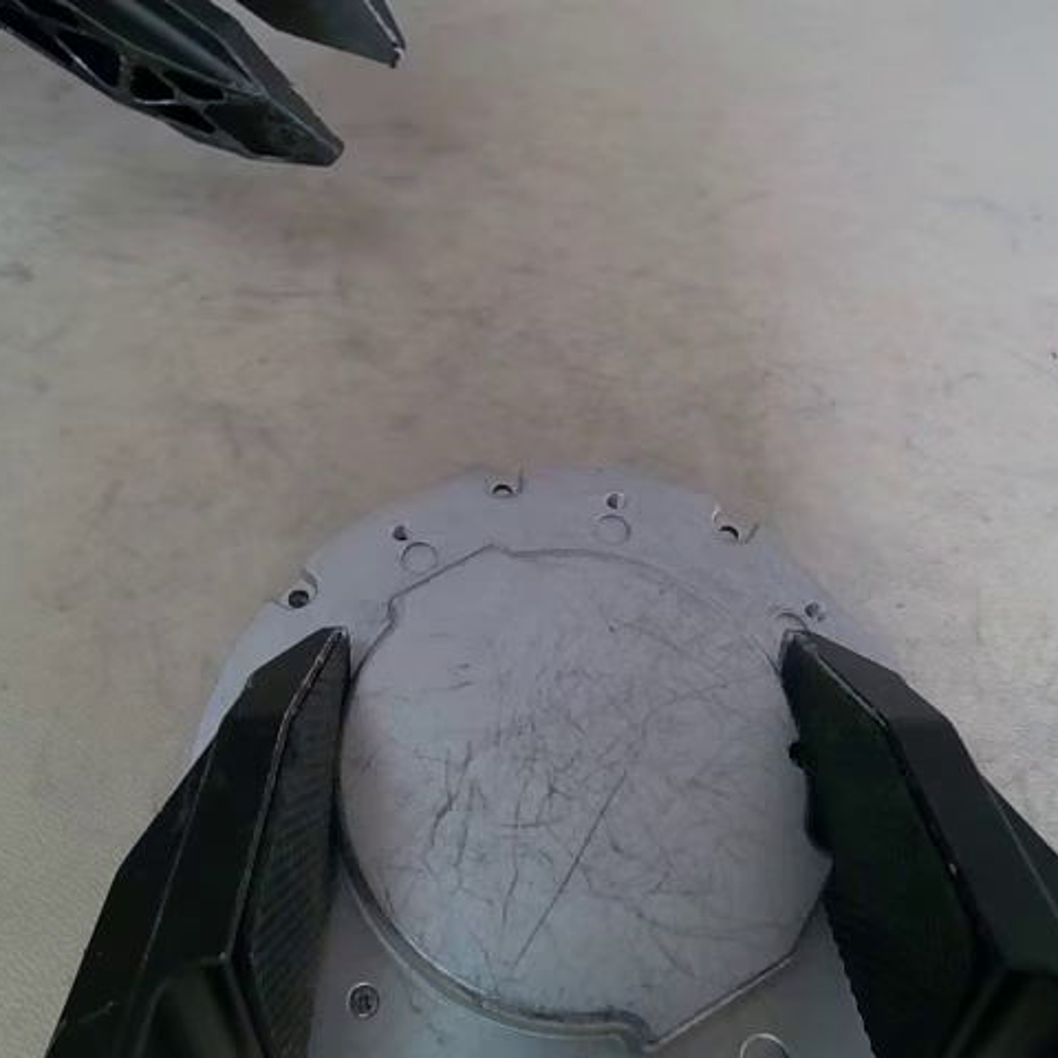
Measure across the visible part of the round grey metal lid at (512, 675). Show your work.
True span ≈ 7.2 cm
Edges: (364, 520), (785, 963)
Span in pixels = √((785 − 364)² + (963 − 520)²) = 611 px
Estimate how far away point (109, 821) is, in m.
0.110
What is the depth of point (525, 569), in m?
0.112
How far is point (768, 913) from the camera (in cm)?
8.7
